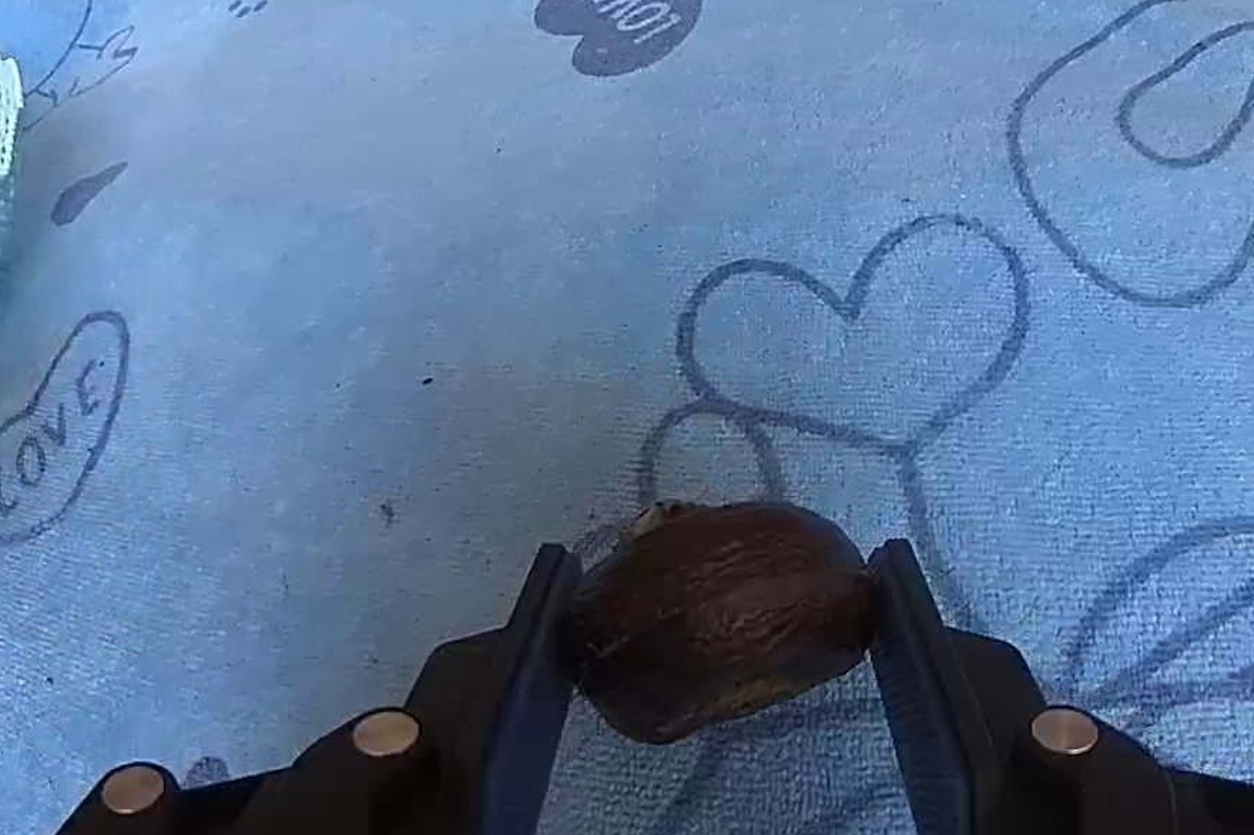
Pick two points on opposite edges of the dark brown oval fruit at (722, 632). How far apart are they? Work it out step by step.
True span: about 2.8 cm
Edge pixels: (675, 503), (752, 711)
Span in the image = sqrt((752 - 675)^2 + (711 - 503)^2) = 222 px
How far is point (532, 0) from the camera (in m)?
0.307
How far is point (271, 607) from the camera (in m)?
0.154
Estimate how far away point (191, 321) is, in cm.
21.1
